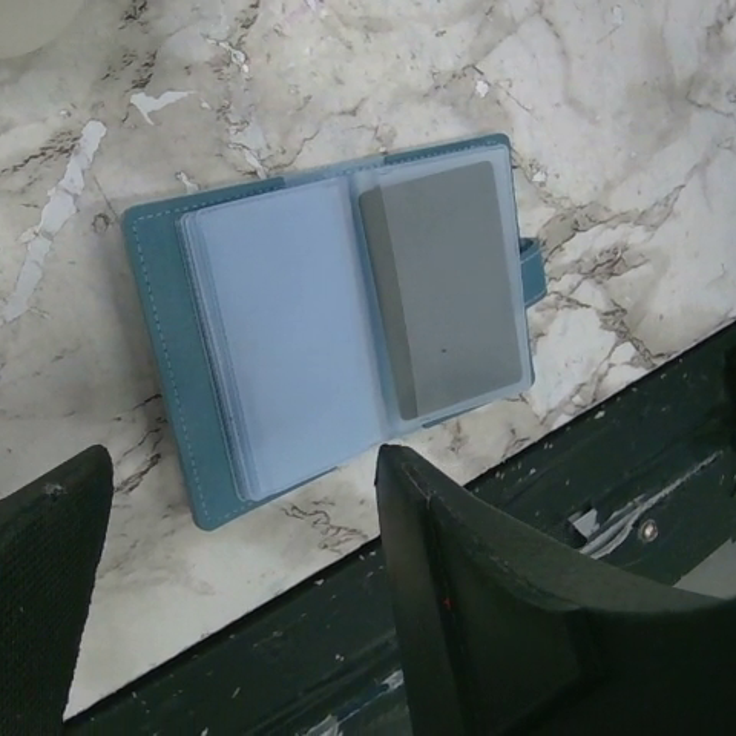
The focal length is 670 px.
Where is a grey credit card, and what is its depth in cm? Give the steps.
Position in the image: (434, 233)
Endpoints: (429, 175), (470, 397)
Size in pixels = √((470 − 429)² + (397 − 175)²) = 226 px
Physical size ≈ 8.4 cm
Depth = focal length × physical size / size in pixels = 670 × 8.4 / 226 = 24.9 cm
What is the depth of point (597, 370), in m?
0.309
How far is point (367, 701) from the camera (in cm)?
27.6
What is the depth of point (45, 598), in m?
0.103
